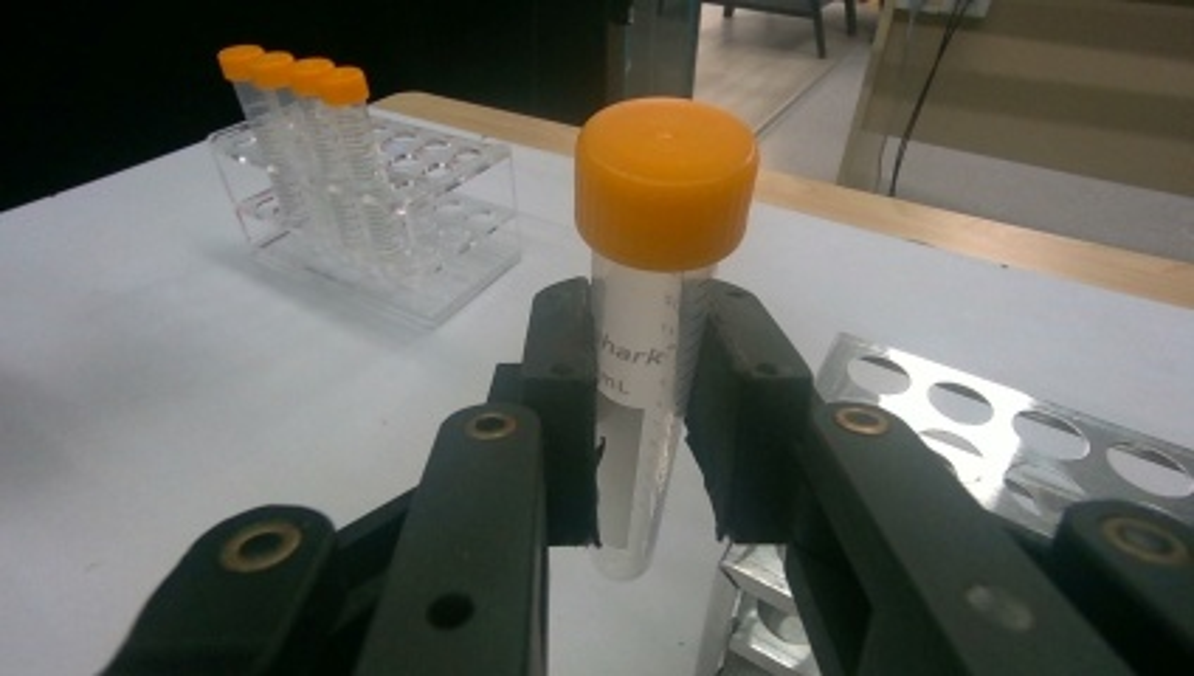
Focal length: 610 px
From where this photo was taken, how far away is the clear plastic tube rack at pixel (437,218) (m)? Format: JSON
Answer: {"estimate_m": 0.343}
